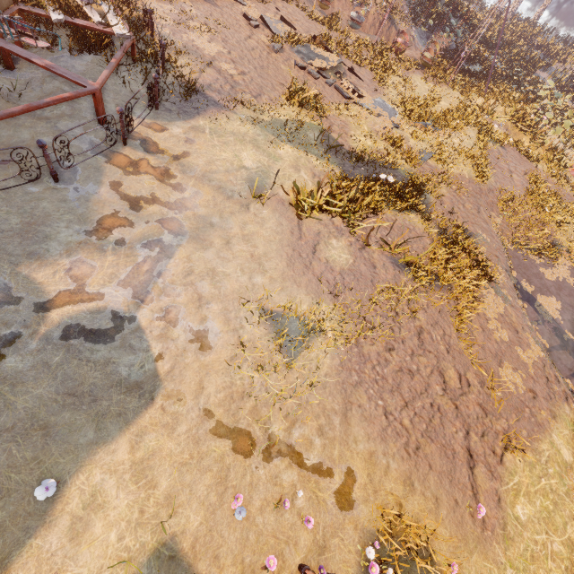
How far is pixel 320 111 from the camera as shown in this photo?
12.1m

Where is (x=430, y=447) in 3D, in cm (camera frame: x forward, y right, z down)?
(588, 295, 330)

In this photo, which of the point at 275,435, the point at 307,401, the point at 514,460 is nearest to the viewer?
the point at 275,435

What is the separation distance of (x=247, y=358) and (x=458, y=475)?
4884 mm

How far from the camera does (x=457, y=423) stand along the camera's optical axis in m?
6.38

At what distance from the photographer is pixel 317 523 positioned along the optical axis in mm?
4613

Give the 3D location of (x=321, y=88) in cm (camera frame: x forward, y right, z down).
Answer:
(1340, 161, -927)

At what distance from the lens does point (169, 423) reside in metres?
4.67

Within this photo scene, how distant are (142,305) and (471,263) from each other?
9912mm

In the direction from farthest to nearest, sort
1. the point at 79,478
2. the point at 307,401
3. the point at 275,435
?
the point at 307,401, the point at 275,435, the point at 79,478

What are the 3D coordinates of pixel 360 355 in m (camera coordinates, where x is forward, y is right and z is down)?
(6.49, 1.65, 1.55)

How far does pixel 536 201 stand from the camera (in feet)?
45.2

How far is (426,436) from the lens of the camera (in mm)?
5988

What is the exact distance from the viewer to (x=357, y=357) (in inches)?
254

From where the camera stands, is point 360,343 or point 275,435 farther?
point 360,343

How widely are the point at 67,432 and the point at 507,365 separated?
989cm

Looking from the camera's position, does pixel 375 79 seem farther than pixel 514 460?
Yes

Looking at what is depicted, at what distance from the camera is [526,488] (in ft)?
20.1

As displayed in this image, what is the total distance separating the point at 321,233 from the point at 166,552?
7050 mm

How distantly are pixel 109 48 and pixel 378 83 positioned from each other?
1351 cm

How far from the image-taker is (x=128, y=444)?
4.37 meters

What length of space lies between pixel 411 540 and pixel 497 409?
12.9 ft

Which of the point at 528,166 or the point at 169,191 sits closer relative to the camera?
the point at 169,191
